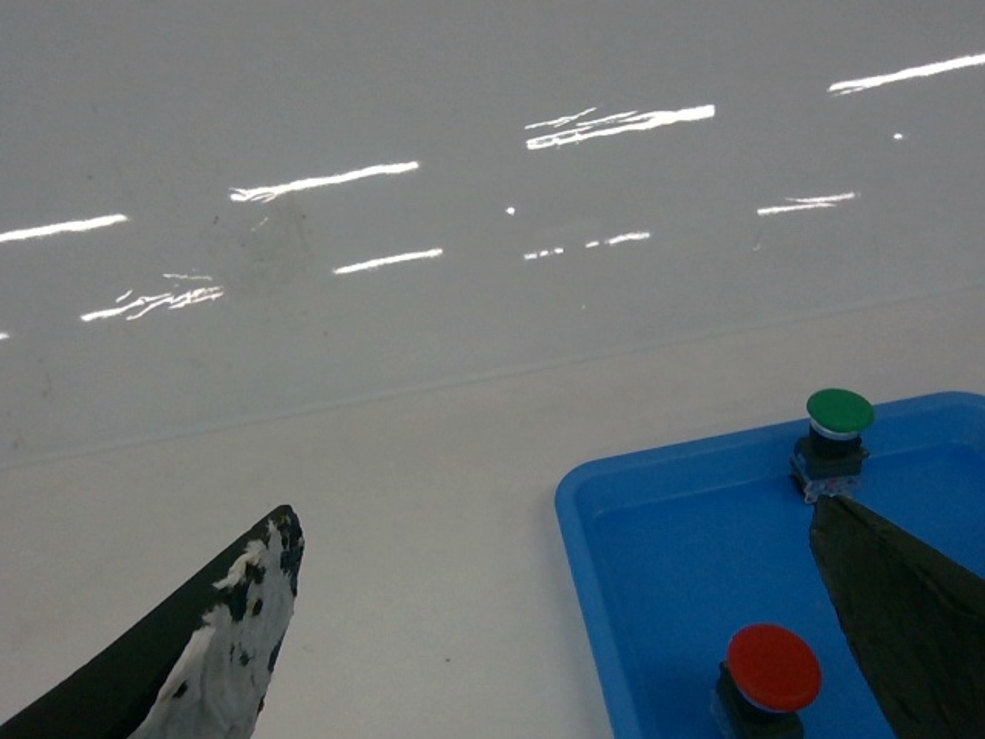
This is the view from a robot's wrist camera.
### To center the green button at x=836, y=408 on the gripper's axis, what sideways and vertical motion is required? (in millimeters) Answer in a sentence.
In the gripper's own frame, pointing the fingers straight at the green button at x=836, y=408 calls for a shift of 201 mm right and 142 mm down.

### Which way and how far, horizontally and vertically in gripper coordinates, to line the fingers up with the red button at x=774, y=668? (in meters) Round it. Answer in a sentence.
In the end effector's frame, pointing the fingers straight at the red button at x=774, y=668 calls for a shift of 0.11 m right and 0.17 m down.

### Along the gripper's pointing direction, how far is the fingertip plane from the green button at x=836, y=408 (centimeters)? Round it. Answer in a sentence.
The approach-axis offset between the TCP and the green button at x=836, y=408 is 25 cm.

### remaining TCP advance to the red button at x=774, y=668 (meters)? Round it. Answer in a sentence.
In the gripper's forward direction, the gap from the tips to the red button at x=774, y=668 measures 0.09 m.

